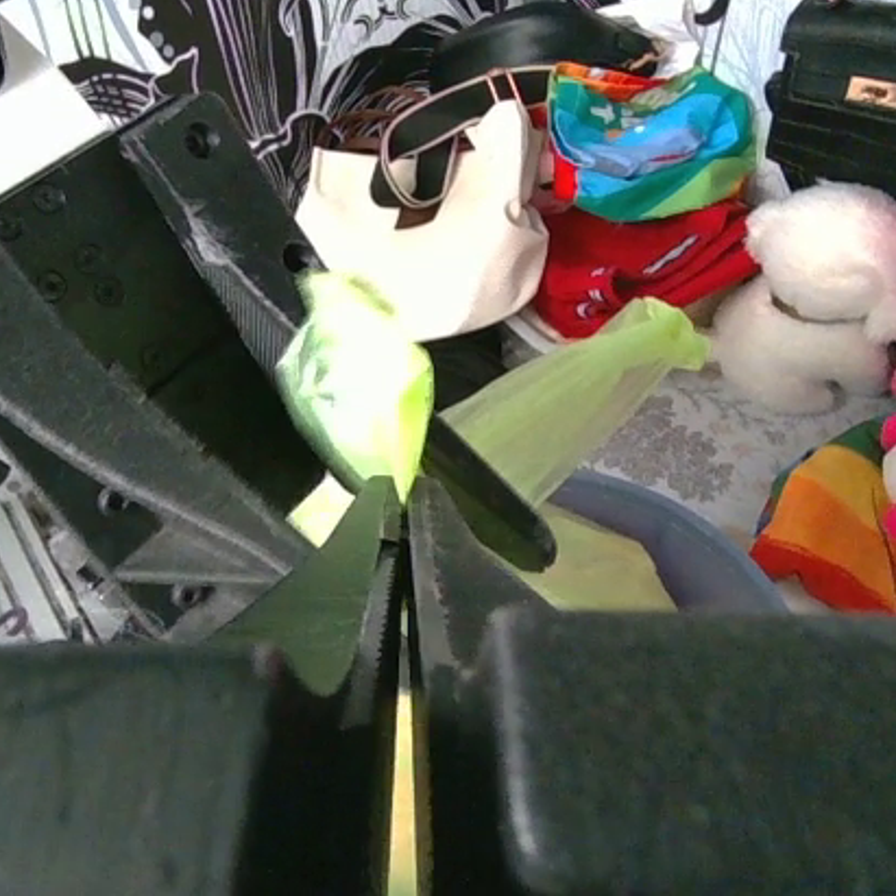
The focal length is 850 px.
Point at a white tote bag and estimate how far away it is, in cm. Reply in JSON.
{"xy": [458, 269], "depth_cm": 76.0}
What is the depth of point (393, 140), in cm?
79.5
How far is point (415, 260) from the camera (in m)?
0.808
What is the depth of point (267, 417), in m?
0.195
